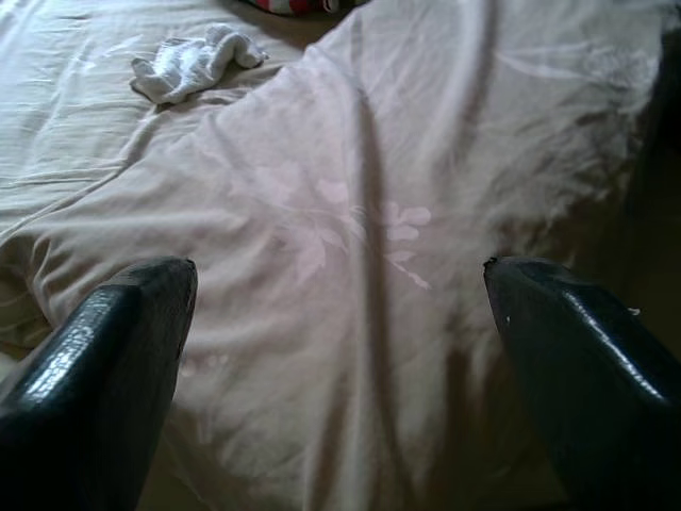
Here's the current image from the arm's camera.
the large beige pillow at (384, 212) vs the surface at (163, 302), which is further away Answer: the large beige pillow at (384, 212)
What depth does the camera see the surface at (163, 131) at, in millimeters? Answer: 567 mm
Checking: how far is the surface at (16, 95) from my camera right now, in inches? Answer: 25.1 in
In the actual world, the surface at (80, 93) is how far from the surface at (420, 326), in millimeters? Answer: 654 mm
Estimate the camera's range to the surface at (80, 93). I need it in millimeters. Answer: 631 mm
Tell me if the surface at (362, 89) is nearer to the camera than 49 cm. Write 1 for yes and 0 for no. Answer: 1
